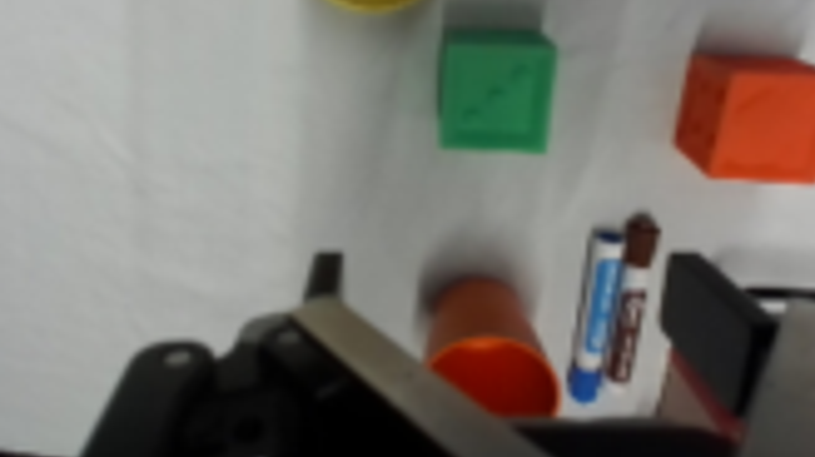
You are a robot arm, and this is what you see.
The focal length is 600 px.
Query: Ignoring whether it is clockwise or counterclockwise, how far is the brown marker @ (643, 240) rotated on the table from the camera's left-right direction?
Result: 88°
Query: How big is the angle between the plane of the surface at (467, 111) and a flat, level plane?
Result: 2°
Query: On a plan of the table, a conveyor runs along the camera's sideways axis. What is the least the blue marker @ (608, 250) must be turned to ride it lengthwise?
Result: 87°
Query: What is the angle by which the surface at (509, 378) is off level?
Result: 59°
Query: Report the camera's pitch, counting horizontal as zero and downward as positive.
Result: 65°
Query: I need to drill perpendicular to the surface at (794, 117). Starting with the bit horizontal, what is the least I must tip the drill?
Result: 89°
